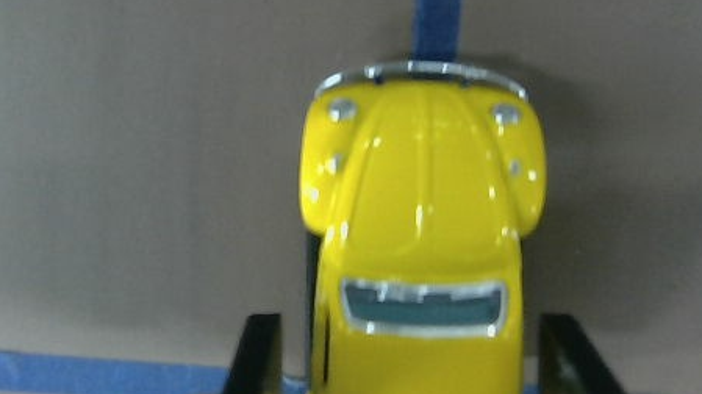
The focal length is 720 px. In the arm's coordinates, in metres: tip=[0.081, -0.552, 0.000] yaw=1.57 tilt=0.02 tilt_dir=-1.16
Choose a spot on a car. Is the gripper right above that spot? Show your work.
Car: pixel (422, 247)
Where the gripper would land: (409, 353)
Offset right in the image ≈ 0.001 m
Offset up in the image ≈ 0.033 m
Image right, in the arm's axes = (cos(yaw), sin(yaw)) = (cos(1.57), sin(1.57)) = (0.001, 1.000)
Image up, in the arm's axes = (-sin(yaw), cos(yaw)) = (-1.000, 0.001)
Move = offset right × image right + offset up × image up = 0.001 × (0.001, 1.000) + 0.033 × (-1.000, 0.001) = (-0.033, 0.001) m
Target = tip + move = (0.081, -0.552) + (-0.033, 0.001) = (0.048, -0.551) m
Length of the move = √((-0.033)² + 0.001²) = 0.033 m
Lined up (within 0.02 m)? 0.033 ≥ 0.02, so no
